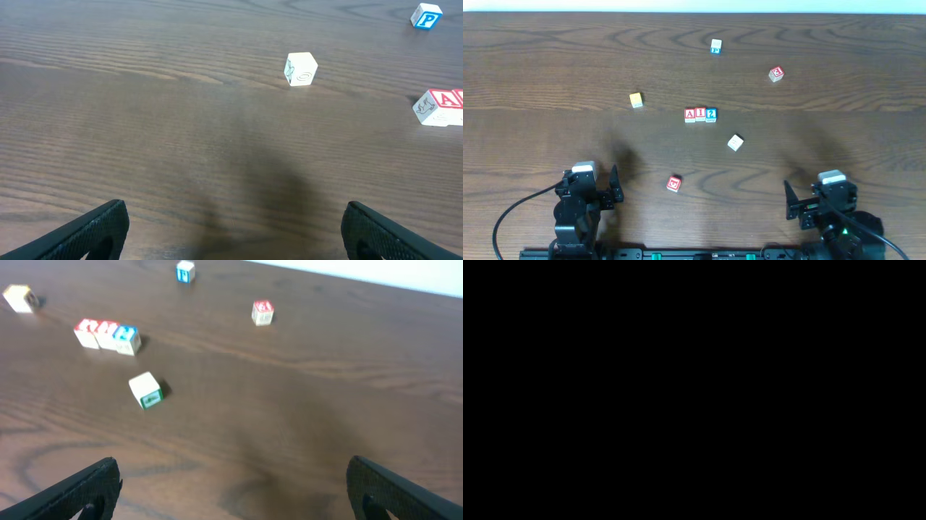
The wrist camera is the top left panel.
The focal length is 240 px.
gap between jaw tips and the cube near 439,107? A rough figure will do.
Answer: About 281 millimetres
